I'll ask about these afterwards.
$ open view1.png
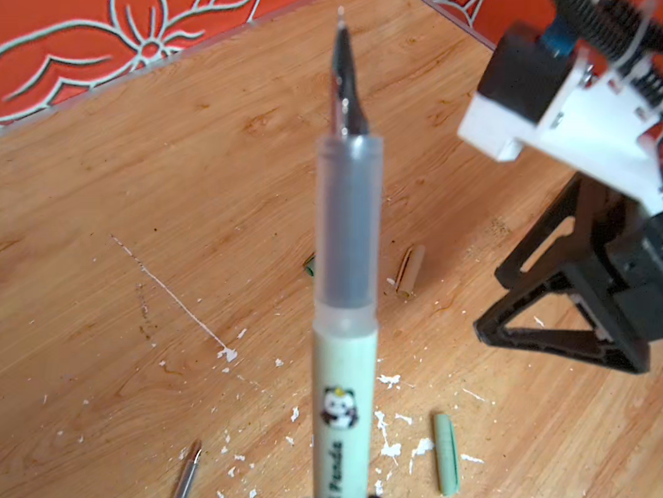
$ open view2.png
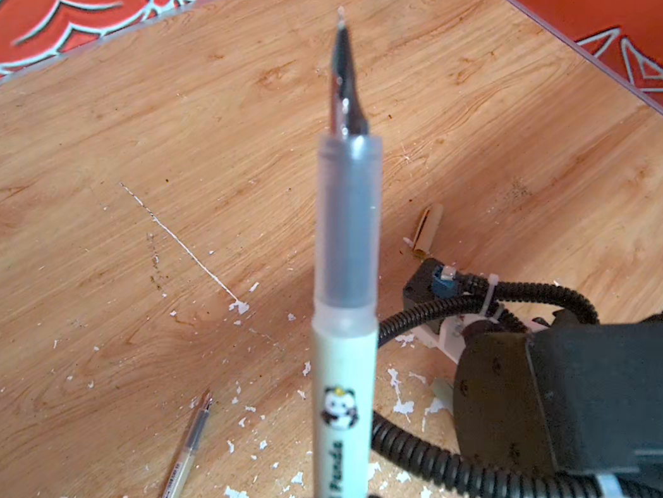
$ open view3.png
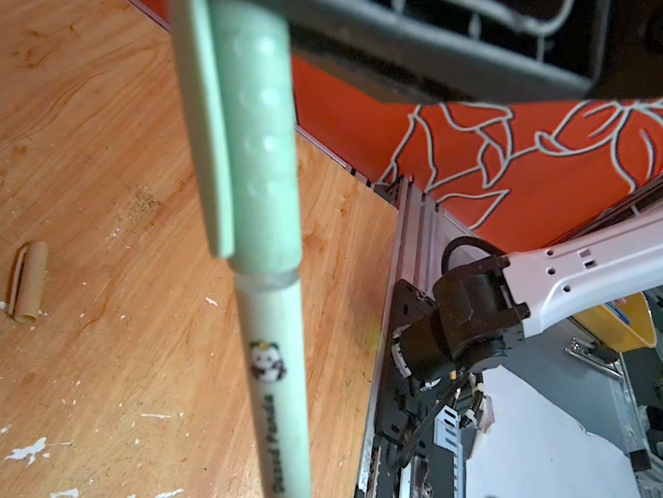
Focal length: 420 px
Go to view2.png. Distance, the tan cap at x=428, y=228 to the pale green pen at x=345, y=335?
35.9 centimeters
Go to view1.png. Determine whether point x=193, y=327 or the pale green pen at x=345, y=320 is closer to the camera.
the pale green pen at x=345, y=320
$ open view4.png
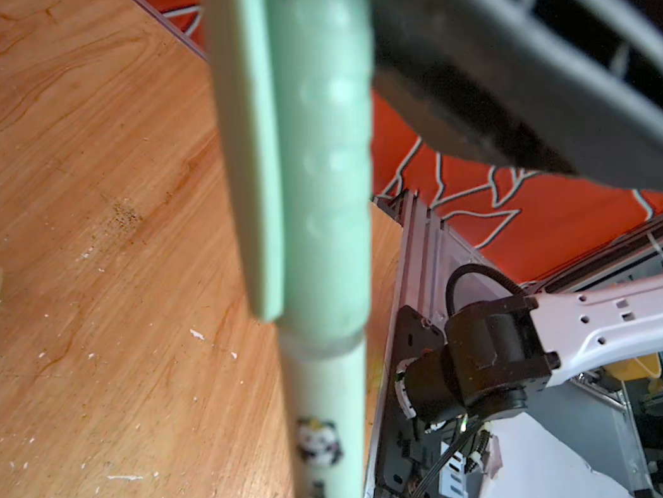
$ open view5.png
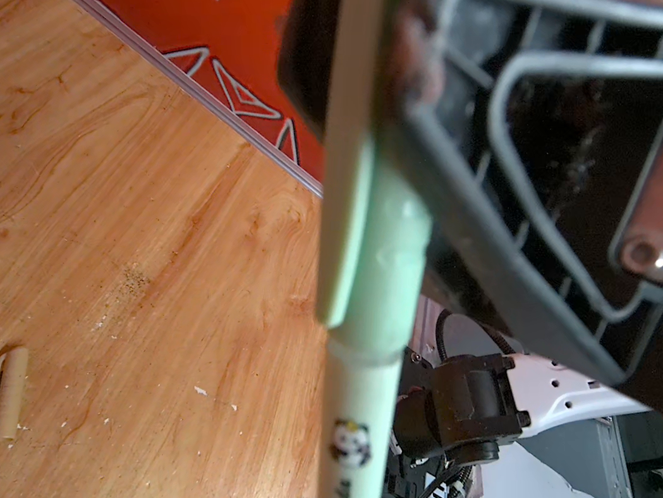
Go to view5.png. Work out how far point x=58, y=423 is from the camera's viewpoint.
29.4 centimeters
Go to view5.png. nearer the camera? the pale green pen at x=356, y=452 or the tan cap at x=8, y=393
the pale green pen
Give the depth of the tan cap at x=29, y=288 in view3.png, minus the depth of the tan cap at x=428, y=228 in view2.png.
-12.4 centimeters
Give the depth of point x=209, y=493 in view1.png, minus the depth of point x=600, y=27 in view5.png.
26.3 centimeters
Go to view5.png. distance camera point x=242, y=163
52.1 centimeters
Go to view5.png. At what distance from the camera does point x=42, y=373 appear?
30.2 centimeters
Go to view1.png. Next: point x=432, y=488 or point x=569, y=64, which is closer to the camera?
point x=569, y=64
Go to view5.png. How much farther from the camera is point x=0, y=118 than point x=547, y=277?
30.4 centimeters
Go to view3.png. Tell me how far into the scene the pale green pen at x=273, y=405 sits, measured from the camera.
7.8 centimeters
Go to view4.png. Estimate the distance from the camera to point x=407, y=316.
49.5 centimeters
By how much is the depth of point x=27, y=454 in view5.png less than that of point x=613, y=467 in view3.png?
33.5 centimeters
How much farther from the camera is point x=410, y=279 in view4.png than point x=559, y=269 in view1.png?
35.5 centimeters
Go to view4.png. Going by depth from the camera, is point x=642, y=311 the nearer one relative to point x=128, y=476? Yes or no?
no
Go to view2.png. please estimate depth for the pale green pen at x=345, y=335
7.2 centimeters
